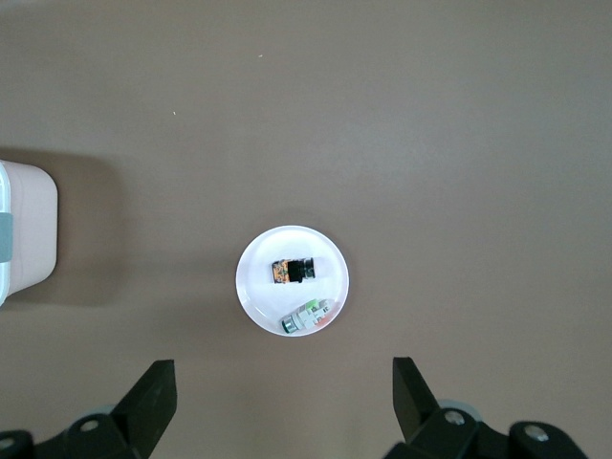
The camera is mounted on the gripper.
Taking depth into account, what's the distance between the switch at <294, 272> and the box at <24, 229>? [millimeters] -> ~390 millimeters
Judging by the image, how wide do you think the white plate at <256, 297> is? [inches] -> ~7.4 inches
